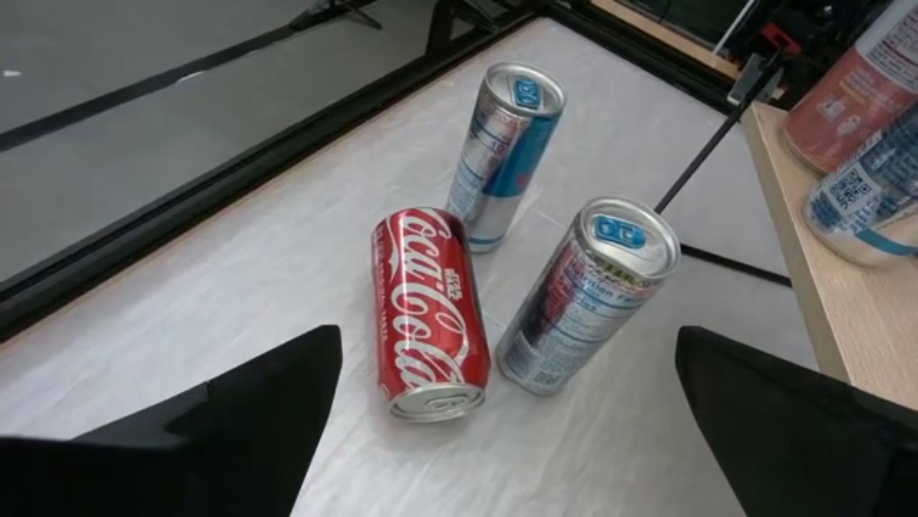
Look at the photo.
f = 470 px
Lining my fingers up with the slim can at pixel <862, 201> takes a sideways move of 172 mm right.
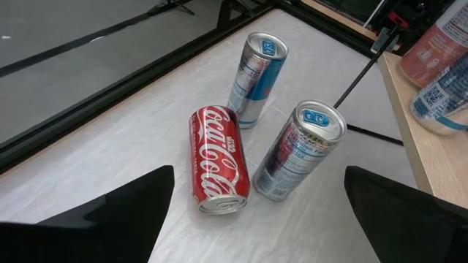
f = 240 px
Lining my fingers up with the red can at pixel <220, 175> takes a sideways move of 26 mm left.
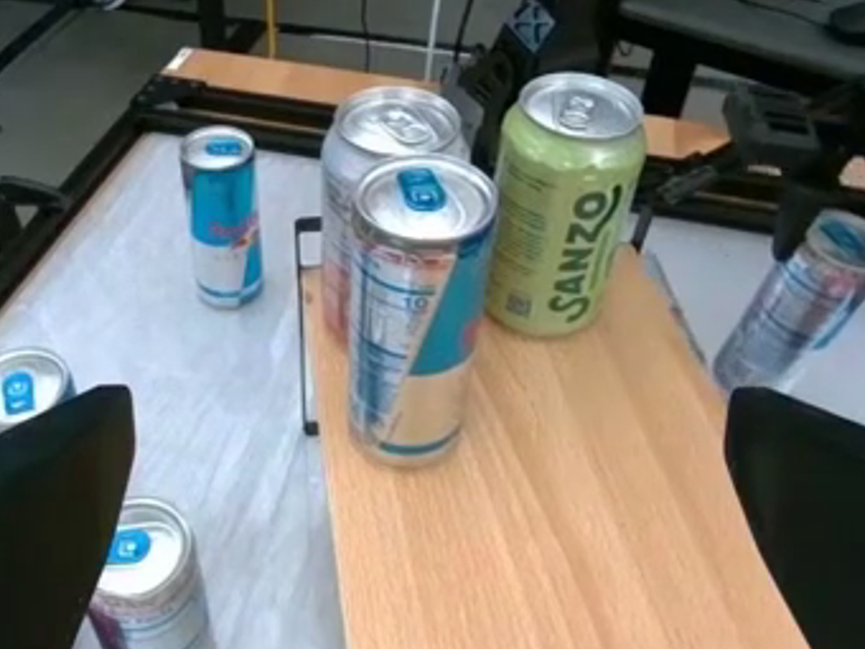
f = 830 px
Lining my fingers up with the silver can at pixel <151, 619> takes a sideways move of 94 mm left.
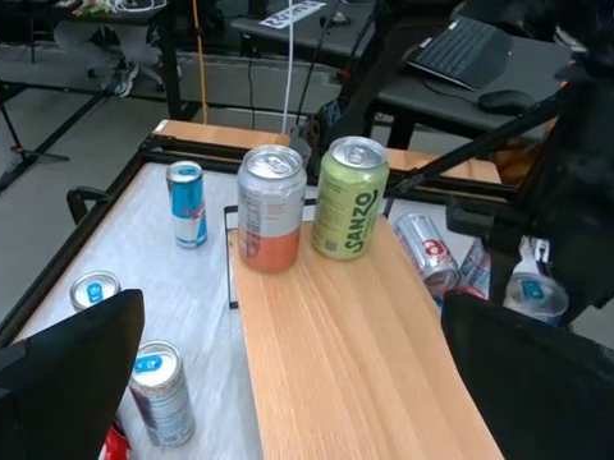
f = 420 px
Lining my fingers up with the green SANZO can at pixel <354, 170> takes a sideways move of 84 mm right.
